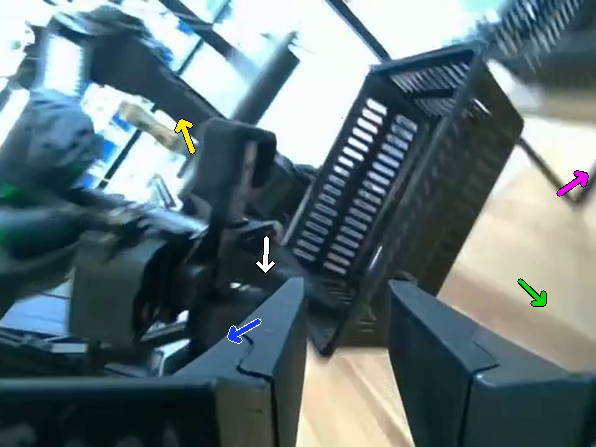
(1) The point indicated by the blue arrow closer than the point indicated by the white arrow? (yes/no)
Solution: Yes
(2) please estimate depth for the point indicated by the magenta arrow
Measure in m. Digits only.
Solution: 0.387
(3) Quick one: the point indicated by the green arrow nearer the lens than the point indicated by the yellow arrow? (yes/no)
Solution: Yes
